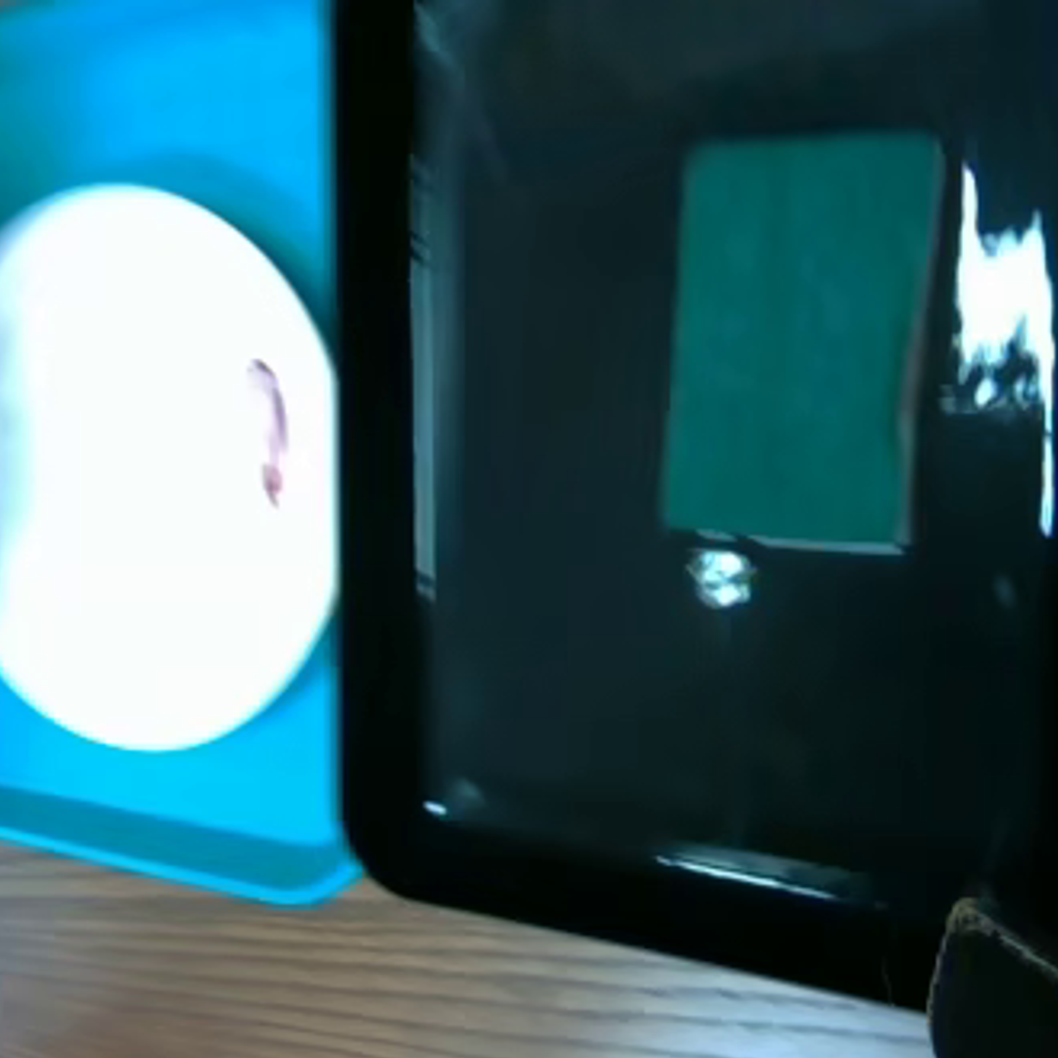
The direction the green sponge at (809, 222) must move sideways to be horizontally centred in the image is left.
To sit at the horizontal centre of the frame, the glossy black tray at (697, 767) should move left.
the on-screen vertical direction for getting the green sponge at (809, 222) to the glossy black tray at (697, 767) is down
